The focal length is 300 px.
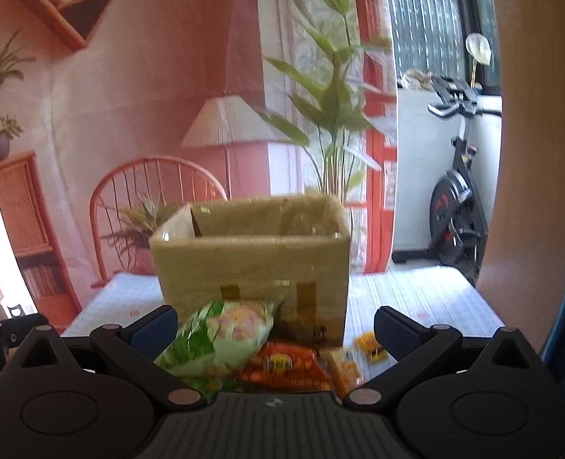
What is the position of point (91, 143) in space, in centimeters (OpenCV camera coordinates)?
(-49.5, -22.6, 67.0)

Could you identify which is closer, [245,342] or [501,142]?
[245,342]

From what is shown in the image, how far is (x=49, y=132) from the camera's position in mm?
623

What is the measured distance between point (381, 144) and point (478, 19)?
1.565 metres

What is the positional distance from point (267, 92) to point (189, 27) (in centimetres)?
26.7

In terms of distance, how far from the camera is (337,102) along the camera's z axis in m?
0.767

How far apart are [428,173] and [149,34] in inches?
65.63

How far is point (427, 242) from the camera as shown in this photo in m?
1.820

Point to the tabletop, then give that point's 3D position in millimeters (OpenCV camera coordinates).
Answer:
(420, 296), at (305, 146, 620)

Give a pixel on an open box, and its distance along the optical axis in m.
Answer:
(252, 263), 0.428 m

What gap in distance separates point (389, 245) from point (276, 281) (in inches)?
24.80

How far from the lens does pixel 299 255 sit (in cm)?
41.9

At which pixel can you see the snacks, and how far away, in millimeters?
(269,354), 385 millimeters

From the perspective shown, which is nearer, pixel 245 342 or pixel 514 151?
pixel 245 342

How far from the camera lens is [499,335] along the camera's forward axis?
0.075 metres

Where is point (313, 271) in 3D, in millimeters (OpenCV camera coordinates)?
(43, 58, 429)

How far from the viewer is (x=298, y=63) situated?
2.335 ft

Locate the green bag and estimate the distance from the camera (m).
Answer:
[223, 337], 0.336 m

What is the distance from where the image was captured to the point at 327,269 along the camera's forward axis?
0.428m

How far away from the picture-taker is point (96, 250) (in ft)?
2.544

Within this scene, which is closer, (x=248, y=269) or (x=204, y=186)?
(x=248, y=269)
